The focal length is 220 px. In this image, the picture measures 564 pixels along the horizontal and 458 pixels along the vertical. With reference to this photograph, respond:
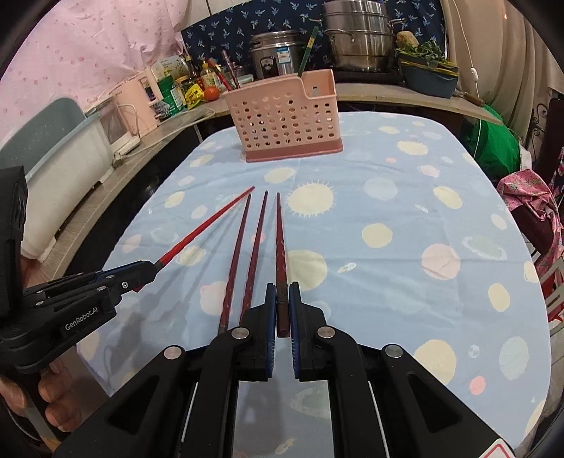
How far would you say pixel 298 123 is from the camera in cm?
33.1

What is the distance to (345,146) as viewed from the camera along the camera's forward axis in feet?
1.211

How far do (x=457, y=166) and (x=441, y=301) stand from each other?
10.55 inches

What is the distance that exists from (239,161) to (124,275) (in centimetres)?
33.7

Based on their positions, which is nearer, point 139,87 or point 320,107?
point 320,107

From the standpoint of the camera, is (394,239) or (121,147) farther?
(121,147)

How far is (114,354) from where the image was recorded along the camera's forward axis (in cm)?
18.9

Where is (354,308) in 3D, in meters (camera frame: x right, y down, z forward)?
(0.065, 0.065, 0.185)

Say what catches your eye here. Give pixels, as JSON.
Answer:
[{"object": "dark maroon chopstick", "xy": [280, 243]}]

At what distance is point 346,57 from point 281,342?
903 millimetres

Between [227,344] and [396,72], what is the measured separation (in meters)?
0.974

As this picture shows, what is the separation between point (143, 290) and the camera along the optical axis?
0.251 metres

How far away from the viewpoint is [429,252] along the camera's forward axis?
7.79 inches

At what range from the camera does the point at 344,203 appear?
0.272m

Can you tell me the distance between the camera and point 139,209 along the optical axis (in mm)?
620

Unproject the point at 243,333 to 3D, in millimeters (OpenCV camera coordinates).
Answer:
(-15, 36, 76)

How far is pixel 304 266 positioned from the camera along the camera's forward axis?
22.7 centimetres

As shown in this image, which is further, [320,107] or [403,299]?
[320,107]
